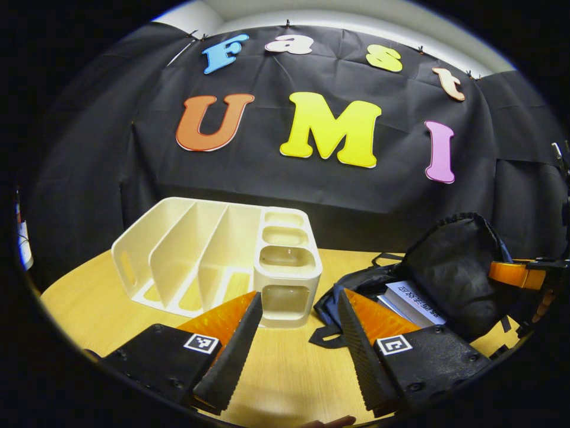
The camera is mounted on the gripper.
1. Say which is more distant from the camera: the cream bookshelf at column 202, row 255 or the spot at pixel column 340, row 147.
My answer is the spot at pixel column 340, row 147.
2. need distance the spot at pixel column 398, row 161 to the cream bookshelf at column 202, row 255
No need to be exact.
It comes to 69 centimetres.
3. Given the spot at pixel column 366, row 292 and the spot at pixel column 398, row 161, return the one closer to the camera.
It's the spot at pixel column 366, row 292.
